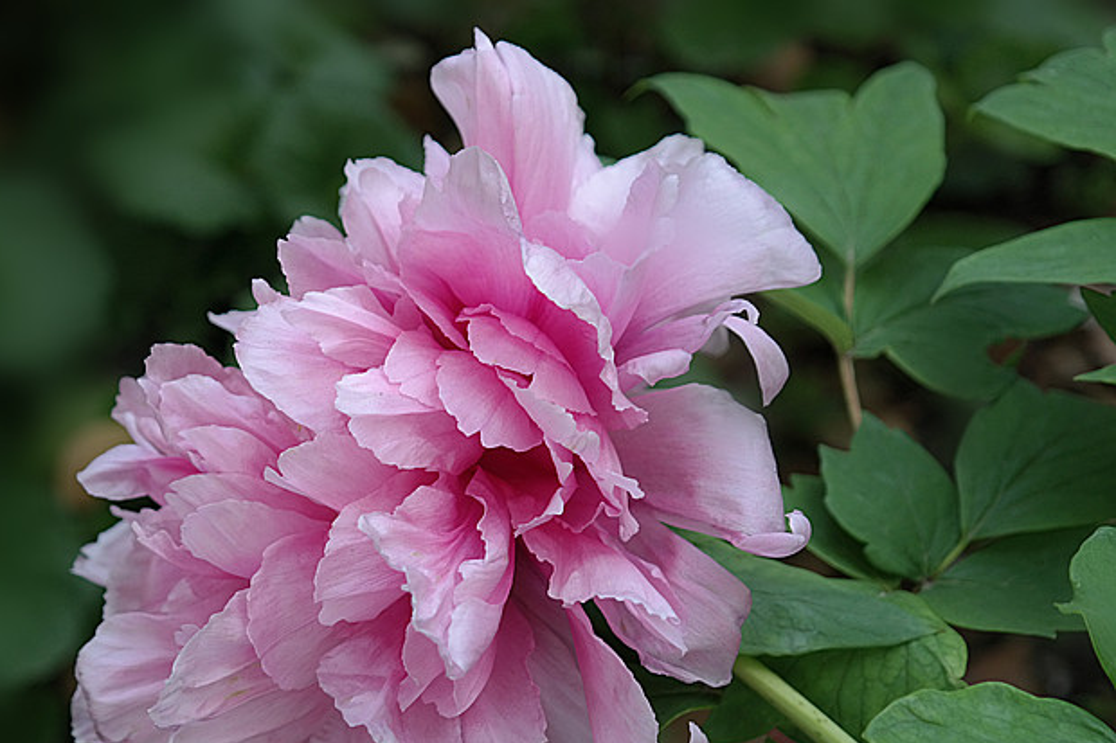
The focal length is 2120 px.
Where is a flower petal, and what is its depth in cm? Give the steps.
Pixel: (710, 468)
Opposite edges: (639, 398), (794, 551)
Span in the image = √((794 − 639)² + (551 − 398)²) = 218 px
True span ≈ 4.3 cm
Depth = focal length × true span ÷ span in the image = 2120 × 4.3 ÷ 218 = 41.8 cm
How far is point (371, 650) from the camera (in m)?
0.43
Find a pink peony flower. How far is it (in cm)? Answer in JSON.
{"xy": [449, 495], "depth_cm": 42.2}
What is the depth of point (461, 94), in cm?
43.9
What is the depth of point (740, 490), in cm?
41.8
